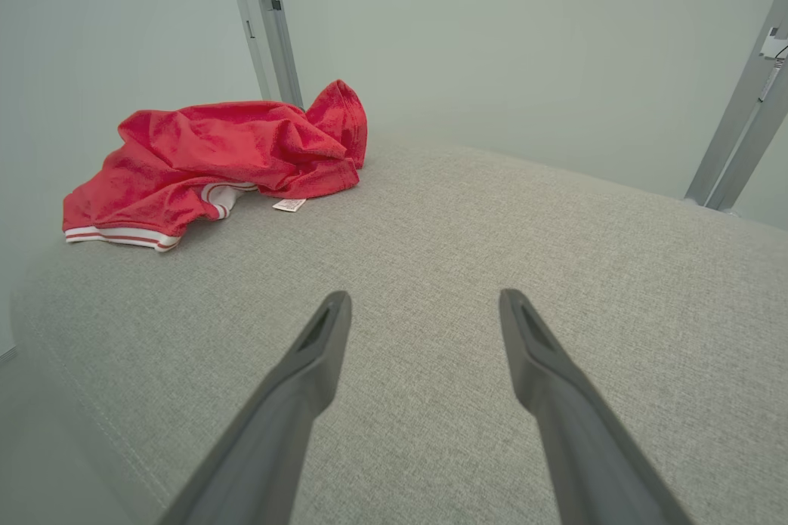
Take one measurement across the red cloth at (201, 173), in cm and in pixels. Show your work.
Actual span: about 32.4 cm
Edges: (72, 193), (365, 148)
Span in the image = sqrt((365 - 72)^2 + (193 - 148)^2) = 296 px
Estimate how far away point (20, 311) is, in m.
0.33
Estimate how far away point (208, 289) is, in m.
0.31
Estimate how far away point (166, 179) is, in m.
0.35
